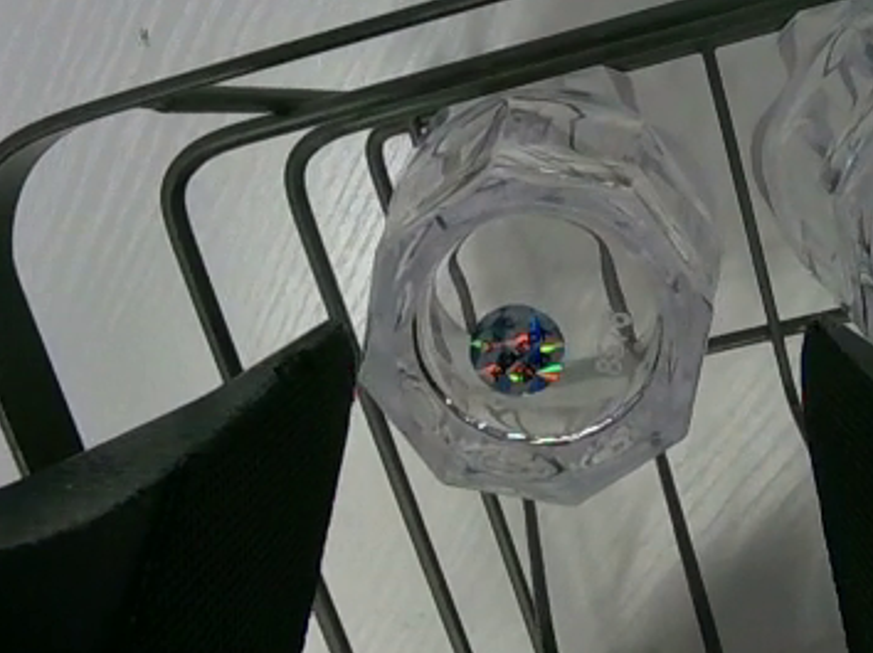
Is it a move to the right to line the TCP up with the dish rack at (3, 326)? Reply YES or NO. NO
